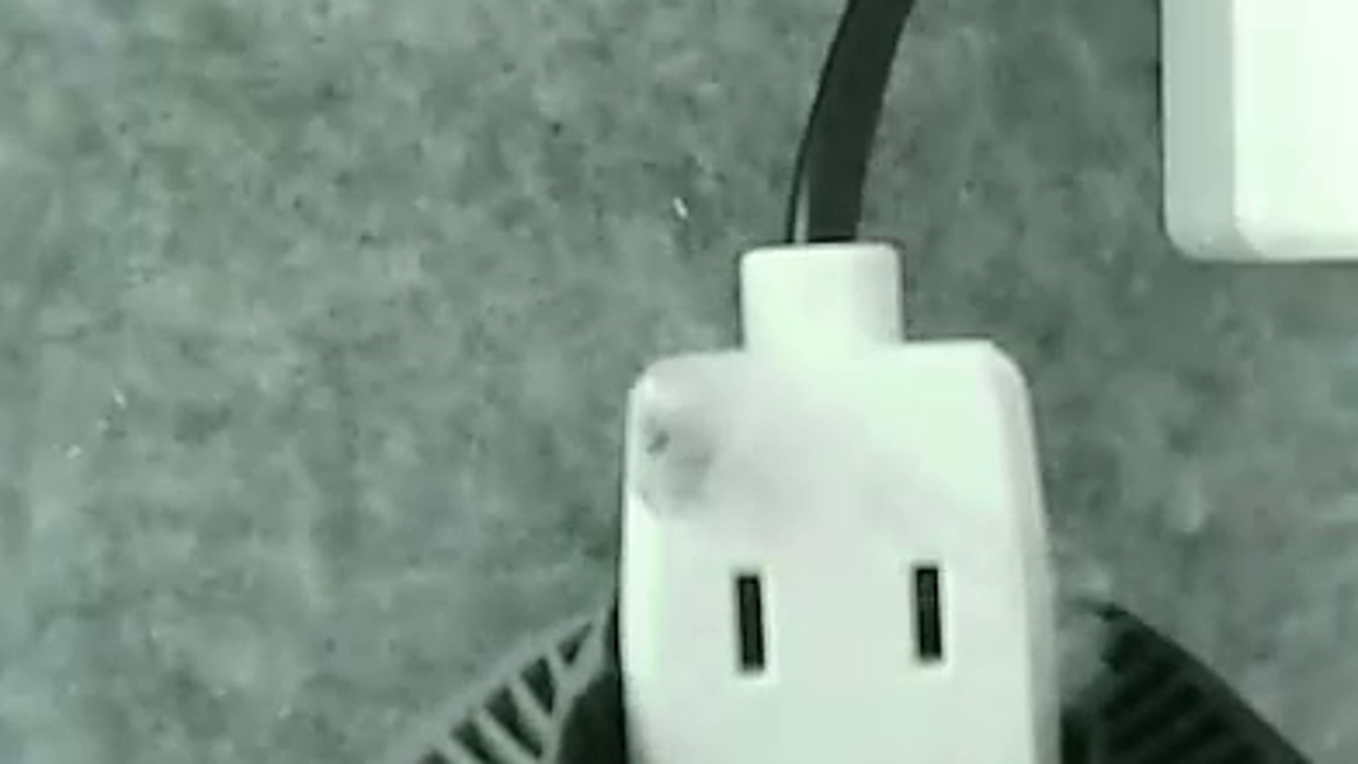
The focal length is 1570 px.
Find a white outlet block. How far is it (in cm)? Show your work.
Pixel: (838, 536)
Edge pixels: (627, 668), (1050, 647)
Span in pixels = √((1050 − 627)² + (668 − 647)²) = 424 px
Physical span ≈ 2.8 cm
Depth = focal length × physical span / span in pixels = 1570 × 2.8 / 424 = 10.4 cm
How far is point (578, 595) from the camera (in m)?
0.145
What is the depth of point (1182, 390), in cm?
15.9
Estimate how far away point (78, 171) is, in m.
0.132
